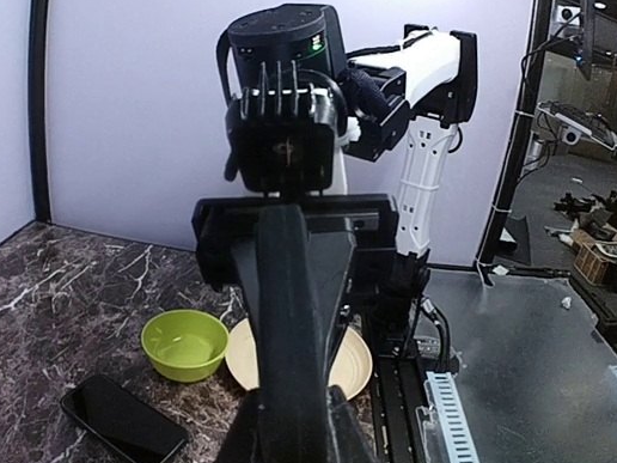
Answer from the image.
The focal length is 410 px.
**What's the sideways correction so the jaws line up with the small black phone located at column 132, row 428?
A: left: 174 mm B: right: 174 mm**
A

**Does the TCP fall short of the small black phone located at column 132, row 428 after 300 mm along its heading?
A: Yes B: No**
B

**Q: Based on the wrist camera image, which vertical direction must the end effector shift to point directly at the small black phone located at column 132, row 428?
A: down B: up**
A

